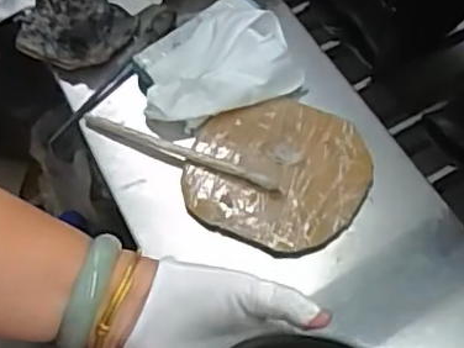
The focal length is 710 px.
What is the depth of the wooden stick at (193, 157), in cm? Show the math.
Edge pixels: (84, 117), (277, 186)
Physical size ≈ 18.0 cm
Size in the image = sqrt((277 - 84)^2 + (186 - 117)^2) = 205 px
Depth = focal length * physical size / size in the image = 710 * 18.0 / 205 = 62.3 cm
